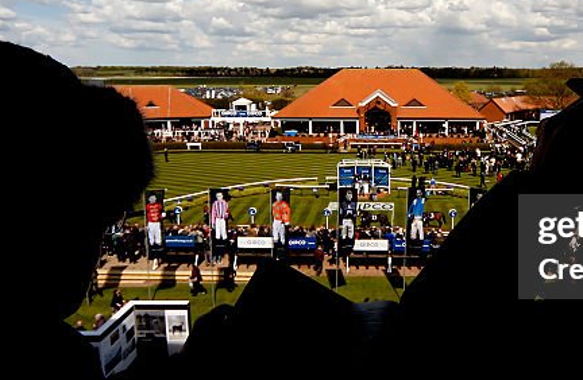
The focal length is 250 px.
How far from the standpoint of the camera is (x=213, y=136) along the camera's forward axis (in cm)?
6666

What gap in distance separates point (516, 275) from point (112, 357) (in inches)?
324

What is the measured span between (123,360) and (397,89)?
57434mm

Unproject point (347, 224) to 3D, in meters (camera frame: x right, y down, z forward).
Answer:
(5.17, 3.25, 25.17)

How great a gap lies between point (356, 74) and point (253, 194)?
39292mm

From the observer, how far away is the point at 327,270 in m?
23.5

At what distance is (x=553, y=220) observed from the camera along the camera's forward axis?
0.97 m

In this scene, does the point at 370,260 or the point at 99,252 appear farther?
the point at 370,260

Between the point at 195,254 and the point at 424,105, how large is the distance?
47037mm

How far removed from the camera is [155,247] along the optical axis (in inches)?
1112

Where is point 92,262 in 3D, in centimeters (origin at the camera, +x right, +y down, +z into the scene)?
(-56, 18, 116)

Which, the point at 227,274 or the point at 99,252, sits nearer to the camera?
the point at 99,252

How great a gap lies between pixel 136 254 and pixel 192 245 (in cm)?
562

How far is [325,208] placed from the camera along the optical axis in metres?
32.9

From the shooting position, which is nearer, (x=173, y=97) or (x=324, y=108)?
(x=324, y=108)

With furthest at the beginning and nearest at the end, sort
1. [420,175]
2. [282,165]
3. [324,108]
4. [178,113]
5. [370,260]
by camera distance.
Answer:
[178,113], [324,108], [282,165], [420,175], [370,260]

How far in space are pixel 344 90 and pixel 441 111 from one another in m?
23.9

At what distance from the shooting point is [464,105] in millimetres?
48440

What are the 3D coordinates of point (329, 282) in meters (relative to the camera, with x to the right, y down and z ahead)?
(3.19, 6.51, 21.97)

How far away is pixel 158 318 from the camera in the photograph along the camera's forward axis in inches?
623

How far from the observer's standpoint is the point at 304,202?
3514 cm

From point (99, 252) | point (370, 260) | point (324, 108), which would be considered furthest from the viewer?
point (324, 108)

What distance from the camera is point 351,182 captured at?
27.2m
